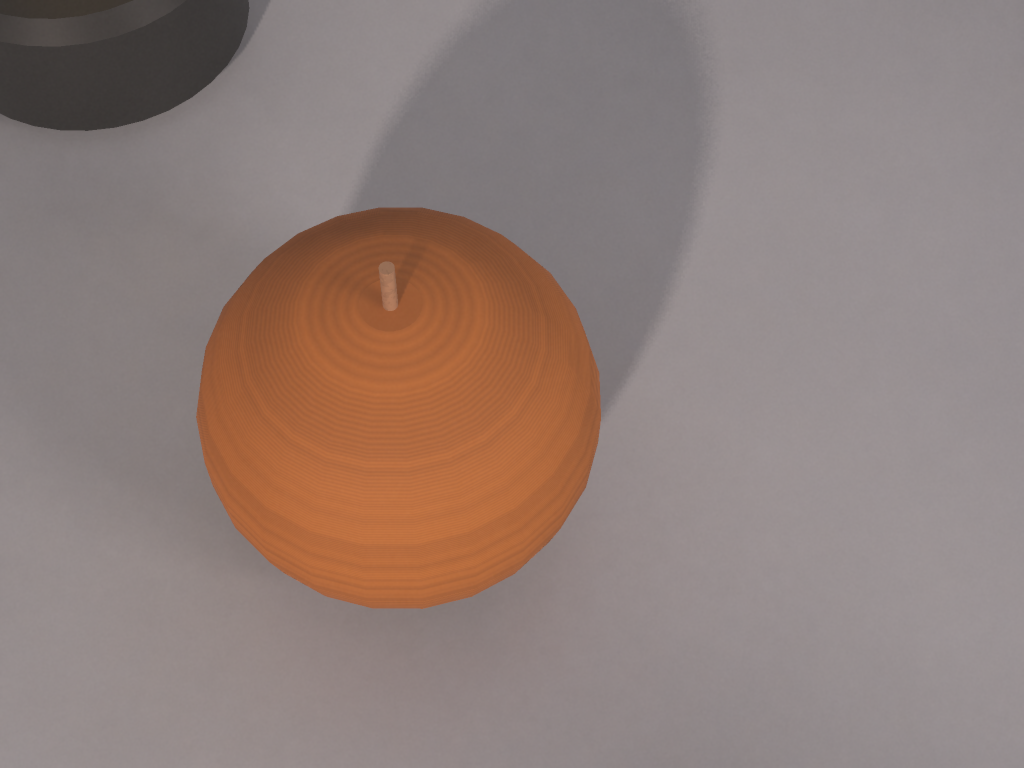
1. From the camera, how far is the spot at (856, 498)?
29.9 cm
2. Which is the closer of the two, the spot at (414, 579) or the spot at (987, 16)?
the spot at (414, 579)
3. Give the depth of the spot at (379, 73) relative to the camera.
35.5 cm
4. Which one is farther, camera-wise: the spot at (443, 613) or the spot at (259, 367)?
the spot at (443, 613)
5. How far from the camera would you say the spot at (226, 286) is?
32.3 cm
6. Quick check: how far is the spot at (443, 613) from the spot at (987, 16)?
20.2 cm
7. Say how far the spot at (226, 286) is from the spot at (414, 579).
10.3 cm
